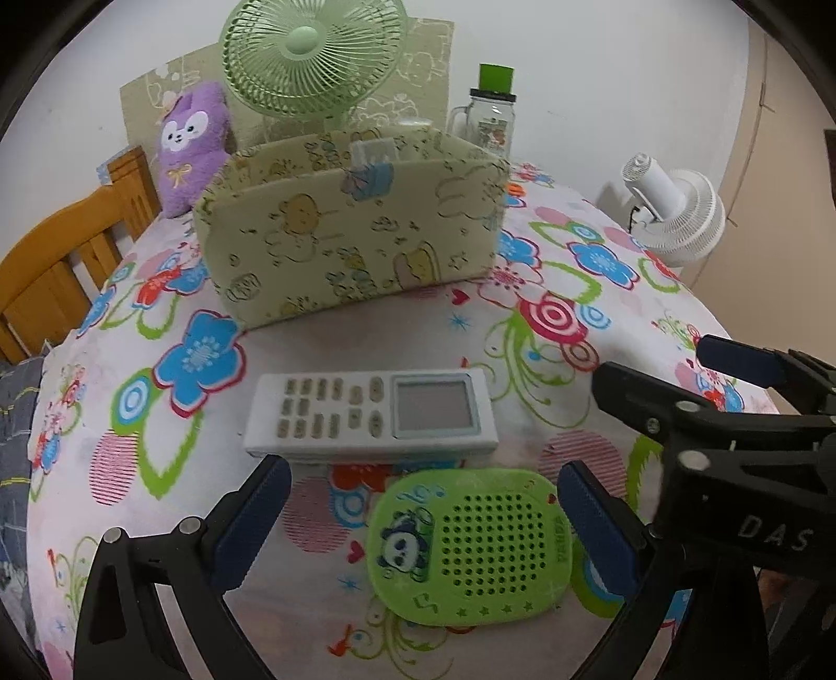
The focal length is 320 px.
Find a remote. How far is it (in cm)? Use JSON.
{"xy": [371, 413], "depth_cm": 14.9}
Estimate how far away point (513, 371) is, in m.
0.19
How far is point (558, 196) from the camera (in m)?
0.41
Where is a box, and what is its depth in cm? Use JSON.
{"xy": [345, 219], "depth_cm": 16.7}
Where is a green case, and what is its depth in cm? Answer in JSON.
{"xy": [469, 544], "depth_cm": 12.2}
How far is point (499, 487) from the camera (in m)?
0.14
